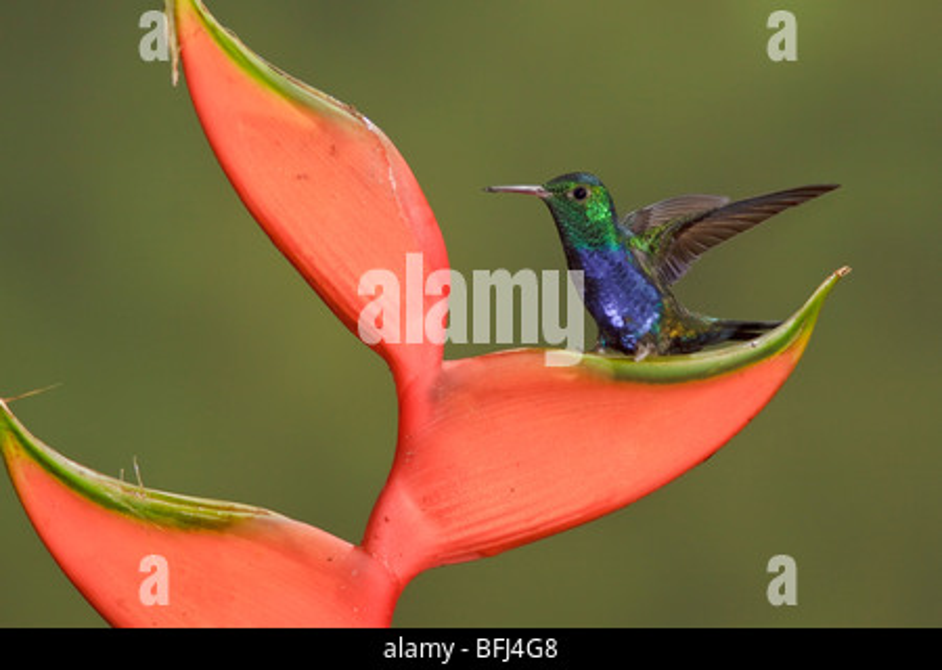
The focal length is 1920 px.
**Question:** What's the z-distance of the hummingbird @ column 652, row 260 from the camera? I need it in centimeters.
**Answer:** 44.4 cm from the camera.

